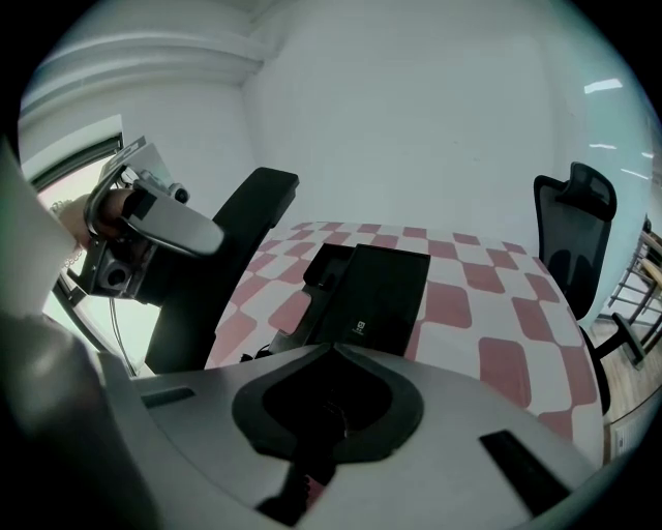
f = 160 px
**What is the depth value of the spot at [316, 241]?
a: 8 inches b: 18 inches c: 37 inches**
b

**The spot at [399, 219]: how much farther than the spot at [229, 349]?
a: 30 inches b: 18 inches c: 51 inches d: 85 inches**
a

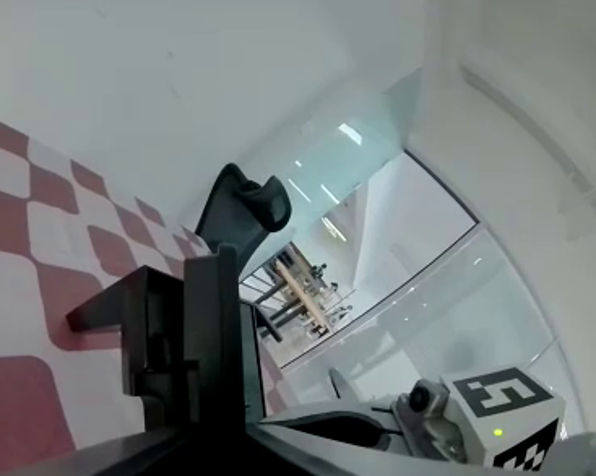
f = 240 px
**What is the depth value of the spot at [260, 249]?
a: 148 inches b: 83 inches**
b

